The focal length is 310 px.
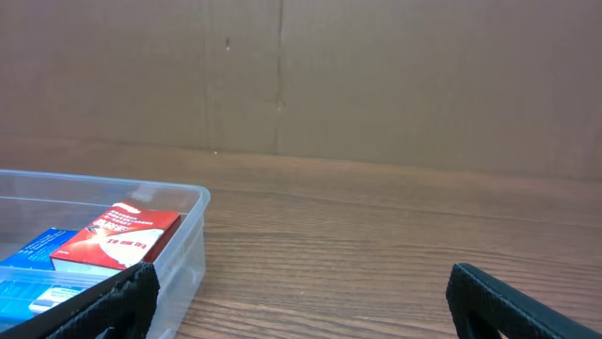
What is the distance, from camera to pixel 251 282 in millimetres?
333

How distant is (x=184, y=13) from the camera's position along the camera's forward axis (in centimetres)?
55.3

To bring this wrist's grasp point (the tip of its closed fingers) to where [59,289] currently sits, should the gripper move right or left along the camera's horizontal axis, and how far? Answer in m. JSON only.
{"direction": "left", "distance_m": 0.202}

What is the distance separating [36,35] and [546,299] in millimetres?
918

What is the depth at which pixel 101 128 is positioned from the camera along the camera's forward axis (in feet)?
2.18

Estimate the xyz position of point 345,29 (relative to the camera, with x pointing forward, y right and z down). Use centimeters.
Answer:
(54.0, 8.4, -24.6)

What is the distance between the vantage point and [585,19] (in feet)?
1.64

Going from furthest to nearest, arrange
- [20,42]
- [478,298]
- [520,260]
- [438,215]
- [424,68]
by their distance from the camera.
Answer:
1. [20,42]
2. [424,68]
3. [438,215]
4. [520,260]
5. [478,298]

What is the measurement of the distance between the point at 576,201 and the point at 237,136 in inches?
24.69

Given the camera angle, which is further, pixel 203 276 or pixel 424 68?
pixel 424 68

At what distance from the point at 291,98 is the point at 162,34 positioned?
0.27 metres

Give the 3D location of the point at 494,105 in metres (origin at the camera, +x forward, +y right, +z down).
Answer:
(0.567, 0.367, -0.116)

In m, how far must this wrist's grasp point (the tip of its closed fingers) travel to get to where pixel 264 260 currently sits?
0.28

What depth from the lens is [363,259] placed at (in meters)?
0.37

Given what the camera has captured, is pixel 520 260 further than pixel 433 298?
Yes

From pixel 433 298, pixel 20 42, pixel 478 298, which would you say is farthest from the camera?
pixel 20 42

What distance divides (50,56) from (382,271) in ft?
2.41

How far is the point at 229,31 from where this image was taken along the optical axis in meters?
0.56

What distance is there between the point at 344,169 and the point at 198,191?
0.35m

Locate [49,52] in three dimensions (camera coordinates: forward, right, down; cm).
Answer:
(60.5, -49.8, -23.2)

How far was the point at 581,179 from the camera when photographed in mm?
595

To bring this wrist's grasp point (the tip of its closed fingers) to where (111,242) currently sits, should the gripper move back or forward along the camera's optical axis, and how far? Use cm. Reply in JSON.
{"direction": "forward", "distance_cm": 17.2}

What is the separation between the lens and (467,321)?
8.3 cm

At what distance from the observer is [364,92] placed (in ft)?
1.90

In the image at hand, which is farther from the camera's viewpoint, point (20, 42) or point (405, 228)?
point (20, 42)

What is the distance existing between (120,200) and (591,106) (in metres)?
0.77

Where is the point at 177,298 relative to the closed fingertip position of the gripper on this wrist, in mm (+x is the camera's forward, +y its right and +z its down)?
(169, -105, 78)
